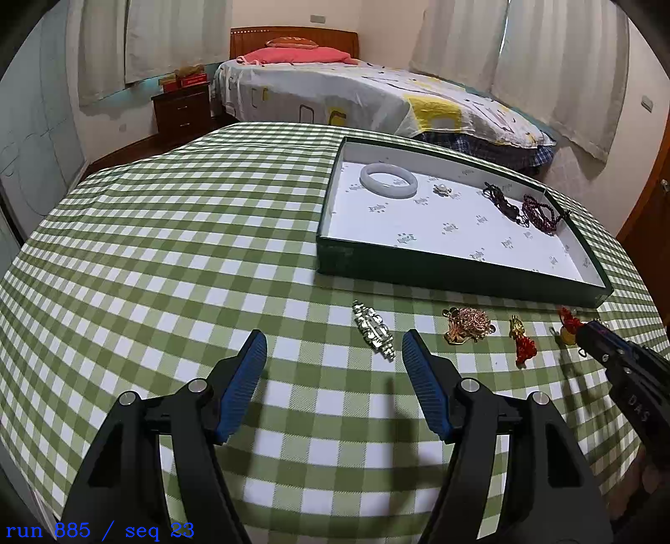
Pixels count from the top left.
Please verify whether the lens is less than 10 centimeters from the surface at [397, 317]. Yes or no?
No.
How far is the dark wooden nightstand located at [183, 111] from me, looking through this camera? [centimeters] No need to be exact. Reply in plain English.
The picture puts the dark wooden nightstand located at [183, 111] at a depth of 145 centimeters.
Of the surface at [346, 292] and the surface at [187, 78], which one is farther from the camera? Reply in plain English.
Between the surface at [187, 78] and the surface at [346, 292], the object deeper in the scene is the surface at [187, 78].
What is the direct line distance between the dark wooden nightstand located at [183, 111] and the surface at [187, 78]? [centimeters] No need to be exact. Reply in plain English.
The segment joining the dark wooden nightstand located at [183, 111] and the surface at [187, 78] has a length of 30 centimeters.
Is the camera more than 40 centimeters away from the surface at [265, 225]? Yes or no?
No.
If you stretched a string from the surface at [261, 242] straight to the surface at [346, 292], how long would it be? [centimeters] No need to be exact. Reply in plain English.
A straight line from the surface at [261, 242] to the surface at [346, 292] would be 8 centimeters long.
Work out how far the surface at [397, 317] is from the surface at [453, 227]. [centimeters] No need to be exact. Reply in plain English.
As the crow flies, the surface at [397, 317] to the surface at [453, 227] is 14 centimeters.
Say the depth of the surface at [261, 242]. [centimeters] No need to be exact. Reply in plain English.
The camera depth at the surface at [261, 242] is 21 centimeters.
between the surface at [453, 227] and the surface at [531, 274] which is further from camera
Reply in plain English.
Of the surface at [453, 227] and the surface at [531, 274], the one sitting further away is the surface at [453, 227].
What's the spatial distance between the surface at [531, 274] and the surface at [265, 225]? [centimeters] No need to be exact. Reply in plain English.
The surface at [531, 274] and the surface at [265, 225] sit about 23 centimeters from each other.
